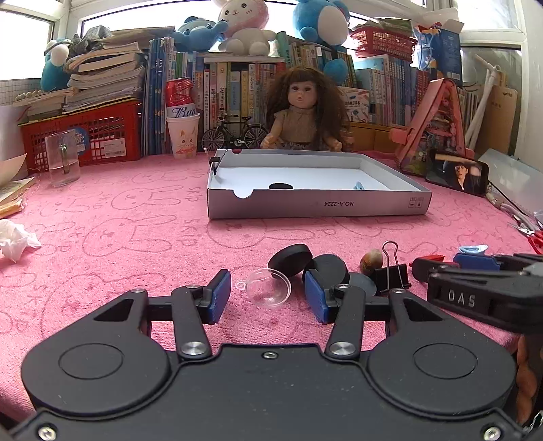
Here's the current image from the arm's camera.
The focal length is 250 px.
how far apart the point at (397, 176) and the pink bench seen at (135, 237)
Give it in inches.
Approximately 15.8 inches.
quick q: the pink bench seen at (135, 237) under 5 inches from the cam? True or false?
False.
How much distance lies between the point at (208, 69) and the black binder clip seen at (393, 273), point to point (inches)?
My estimate is 23.8 inches.
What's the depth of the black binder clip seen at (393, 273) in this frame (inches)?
7.1 inches or so.
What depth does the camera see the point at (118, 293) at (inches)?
Around 6.3 inches.
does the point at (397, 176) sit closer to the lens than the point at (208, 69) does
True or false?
True.
